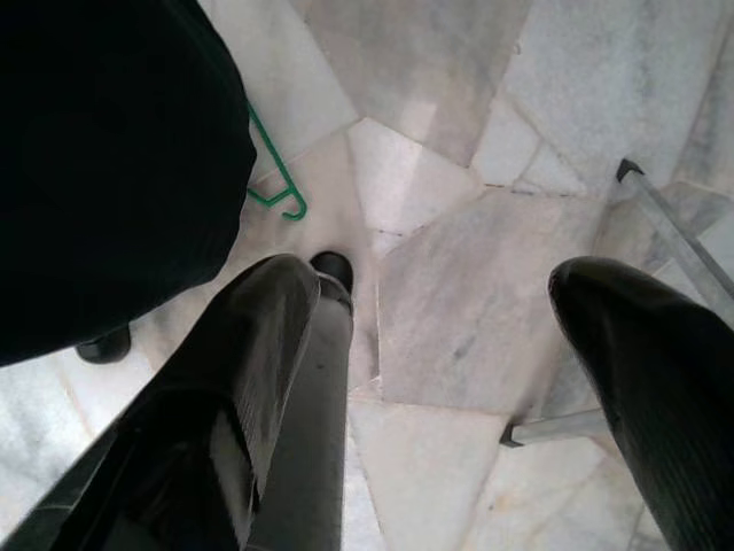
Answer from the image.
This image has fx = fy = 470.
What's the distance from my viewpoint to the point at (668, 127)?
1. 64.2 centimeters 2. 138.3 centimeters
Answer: 1
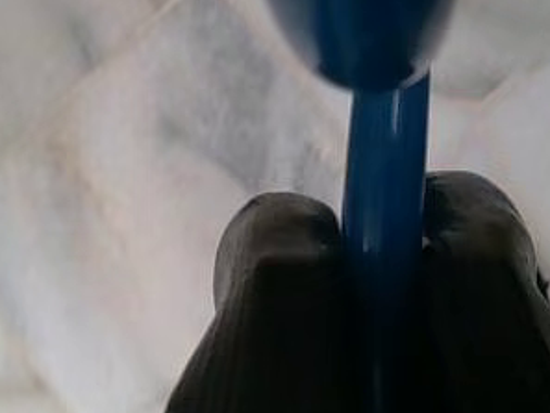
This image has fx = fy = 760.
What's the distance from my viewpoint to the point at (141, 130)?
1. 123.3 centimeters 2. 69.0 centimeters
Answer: 2
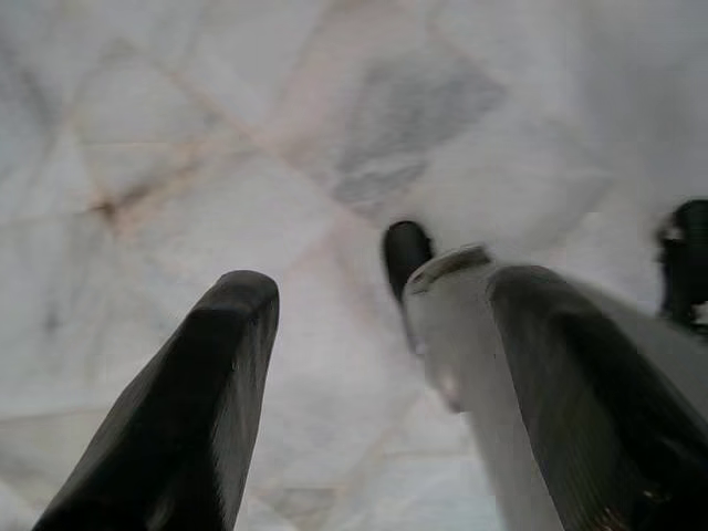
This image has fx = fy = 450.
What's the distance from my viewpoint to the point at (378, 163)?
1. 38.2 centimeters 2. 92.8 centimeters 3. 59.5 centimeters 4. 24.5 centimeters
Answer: 3
